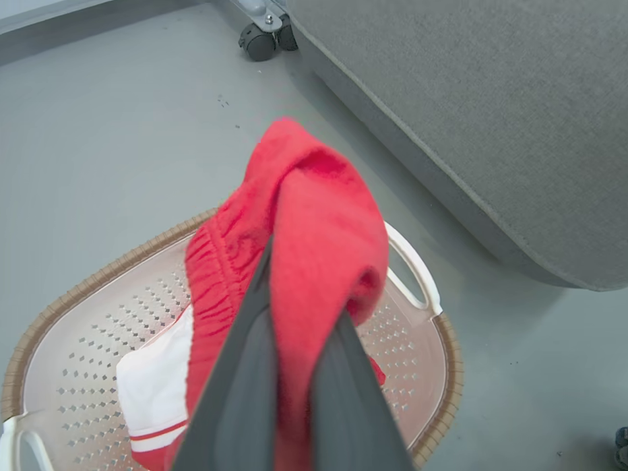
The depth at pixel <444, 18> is 306 millimetres.
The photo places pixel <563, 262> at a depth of 349 millimetres.
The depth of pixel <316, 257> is 80 millimetres.
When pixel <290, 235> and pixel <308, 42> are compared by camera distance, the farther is pixel <308, 42>.
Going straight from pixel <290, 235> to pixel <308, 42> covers 474 millimetres.
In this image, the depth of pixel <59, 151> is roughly 444 millimetres.
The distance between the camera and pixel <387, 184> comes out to 517 millimetres.
